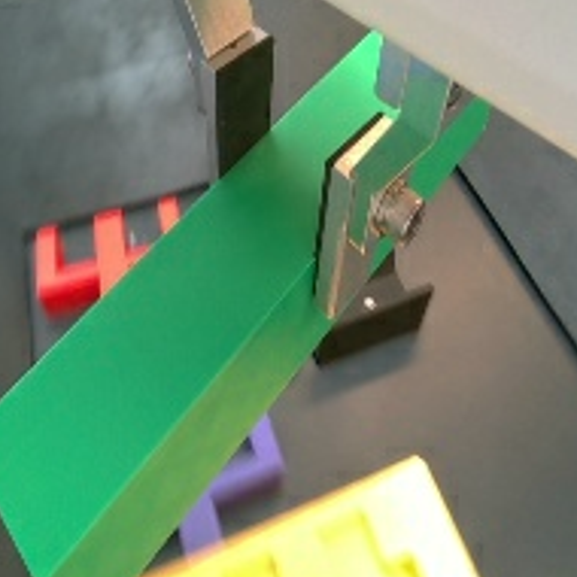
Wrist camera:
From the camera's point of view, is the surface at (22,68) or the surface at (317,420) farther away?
the surface at (22,68)
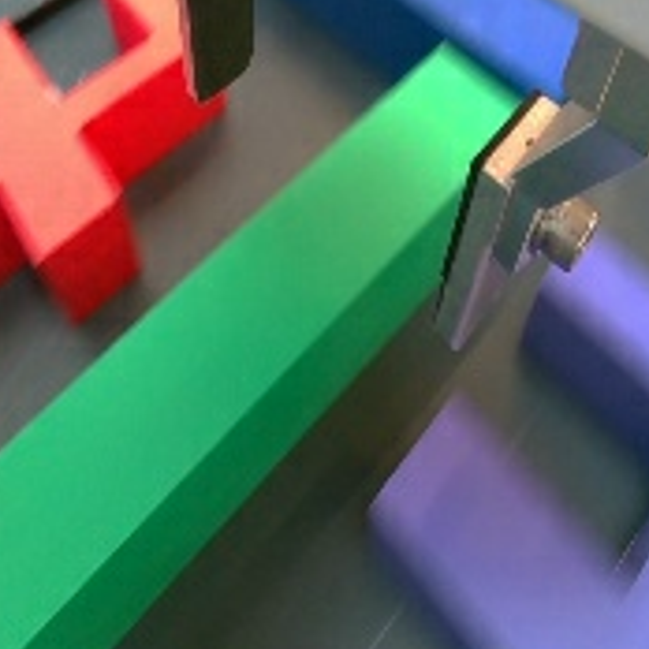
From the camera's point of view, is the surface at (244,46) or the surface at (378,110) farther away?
the surface at (378,110)
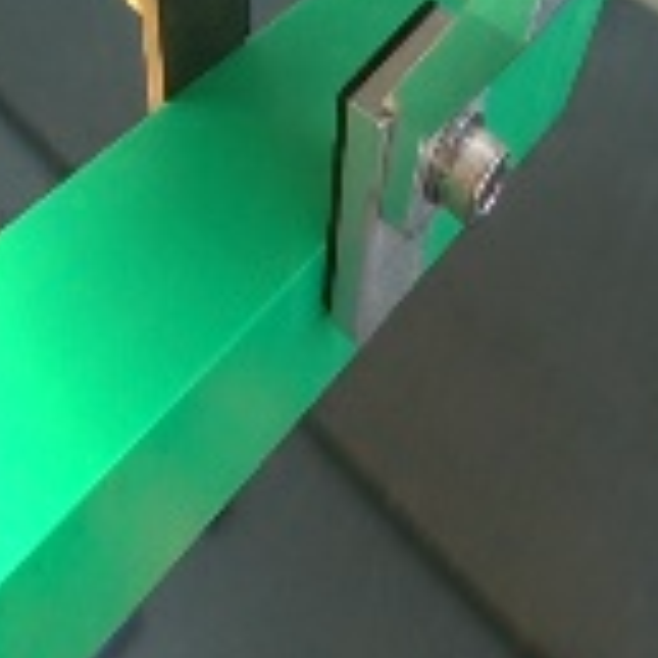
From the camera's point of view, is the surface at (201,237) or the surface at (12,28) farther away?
the surface at (12,28)
